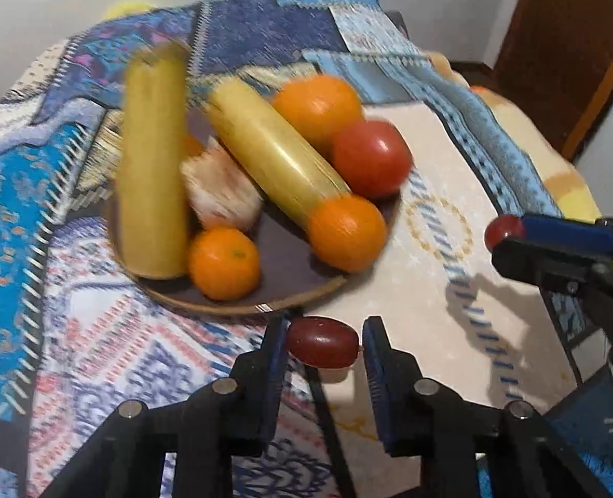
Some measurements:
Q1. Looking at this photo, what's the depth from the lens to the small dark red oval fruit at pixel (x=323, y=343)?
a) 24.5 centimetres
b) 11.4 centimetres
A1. b)

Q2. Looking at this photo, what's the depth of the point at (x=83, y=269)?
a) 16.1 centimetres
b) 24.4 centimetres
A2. a)

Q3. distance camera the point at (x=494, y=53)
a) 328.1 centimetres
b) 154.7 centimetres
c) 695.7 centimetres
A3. b)

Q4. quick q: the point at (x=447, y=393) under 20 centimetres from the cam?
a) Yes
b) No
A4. a)

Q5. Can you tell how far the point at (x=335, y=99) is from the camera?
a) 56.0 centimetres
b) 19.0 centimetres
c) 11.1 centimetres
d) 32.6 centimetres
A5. b)

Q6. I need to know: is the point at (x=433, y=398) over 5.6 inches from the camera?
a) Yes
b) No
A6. b)

